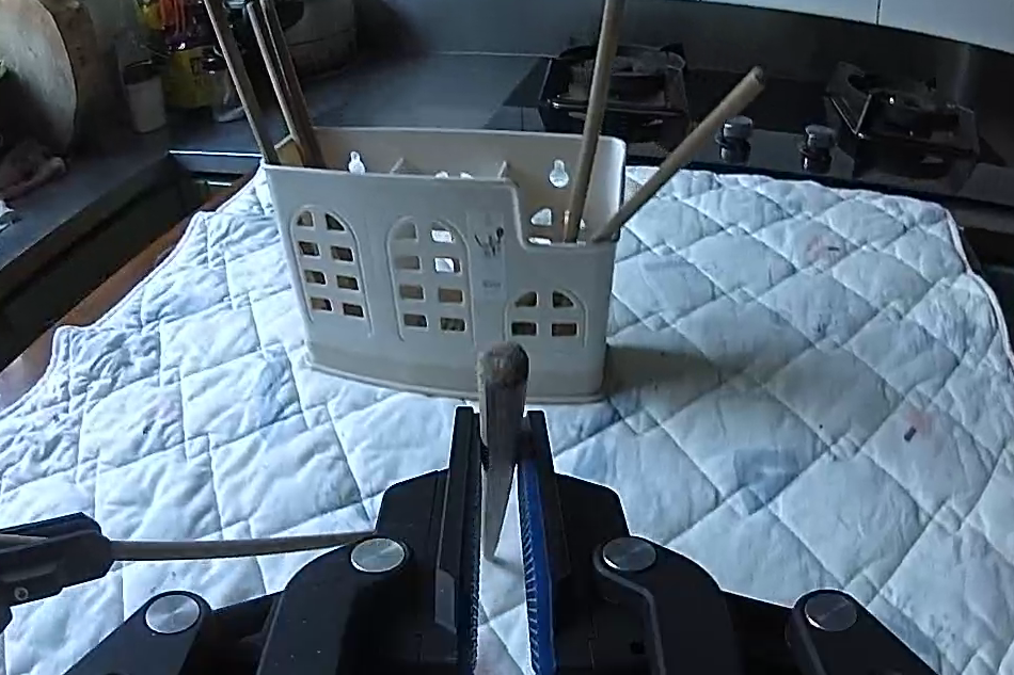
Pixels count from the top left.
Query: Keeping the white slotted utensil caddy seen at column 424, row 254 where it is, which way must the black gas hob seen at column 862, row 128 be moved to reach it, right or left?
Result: left
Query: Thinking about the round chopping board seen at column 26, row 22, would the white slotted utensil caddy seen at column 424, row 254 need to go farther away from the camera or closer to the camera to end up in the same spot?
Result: farther
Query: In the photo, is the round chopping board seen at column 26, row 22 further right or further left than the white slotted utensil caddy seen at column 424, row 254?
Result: left
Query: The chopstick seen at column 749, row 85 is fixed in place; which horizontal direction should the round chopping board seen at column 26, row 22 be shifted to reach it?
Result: right
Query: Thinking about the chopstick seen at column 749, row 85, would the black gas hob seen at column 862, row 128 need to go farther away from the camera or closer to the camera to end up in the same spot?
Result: closer
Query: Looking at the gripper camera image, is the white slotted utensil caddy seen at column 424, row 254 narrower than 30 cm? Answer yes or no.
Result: yes
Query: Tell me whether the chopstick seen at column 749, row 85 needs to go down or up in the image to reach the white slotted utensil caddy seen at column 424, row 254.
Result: down
